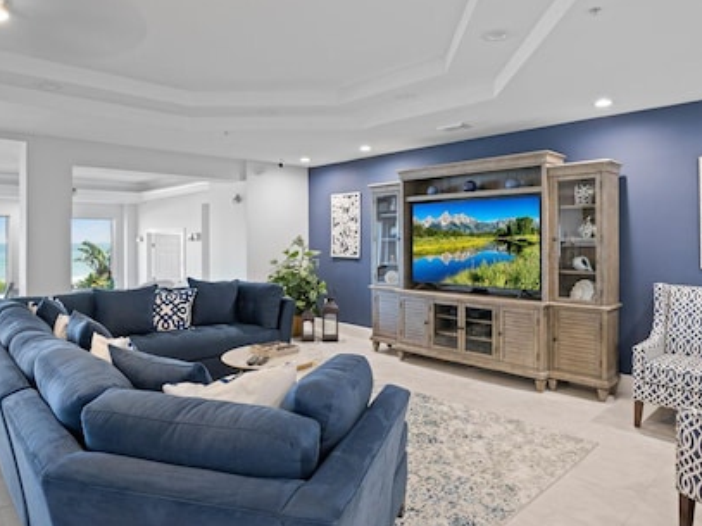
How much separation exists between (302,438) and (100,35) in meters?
3.19

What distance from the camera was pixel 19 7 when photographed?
9.78 ft

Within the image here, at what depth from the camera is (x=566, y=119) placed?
14.7ft

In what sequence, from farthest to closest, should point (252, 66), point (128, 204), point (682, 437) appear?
1. point (128, 204)
2. point (252, 66)
3. point (682, 437)

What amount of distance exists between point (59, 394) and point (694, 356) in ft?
13.3

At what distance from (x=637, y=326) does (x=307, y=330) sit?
14.4ft

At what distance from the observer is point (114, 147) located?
5.88 metres

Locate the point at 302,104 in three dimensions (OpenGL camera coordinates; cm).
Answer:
(-44, 154, -466)

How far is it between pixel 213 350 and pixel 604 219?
3.79m

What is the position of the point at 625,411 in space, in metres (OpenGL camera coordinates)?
(2.20, -1.18, -3.76)

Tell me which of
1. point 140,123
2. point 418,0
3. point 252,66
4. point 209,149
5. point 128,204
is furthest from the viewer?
point 128,204

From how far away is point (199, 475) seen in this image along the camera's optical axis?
1.39 meters

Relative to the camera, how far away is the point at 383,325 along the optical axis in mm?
5817

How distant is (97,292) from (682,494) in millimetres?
4781

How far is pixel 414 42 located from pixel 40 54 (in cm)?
277

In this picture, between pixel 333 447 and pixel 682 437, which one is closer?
pixel 333 447

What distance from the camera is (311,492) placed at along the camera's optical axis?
1.31m

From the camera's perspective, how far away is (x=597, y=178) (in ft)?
13.1

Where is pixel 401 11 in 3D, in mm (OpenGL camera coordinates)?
(313, 1536, -2859)

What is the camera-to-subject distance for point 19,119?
4725mm

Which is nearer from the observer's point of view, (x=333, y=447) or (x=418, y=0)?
(x=333, y=447)

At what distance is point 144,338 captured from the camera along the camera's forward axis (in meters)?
4.71

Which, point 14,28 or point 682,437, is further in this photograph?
point 14,28
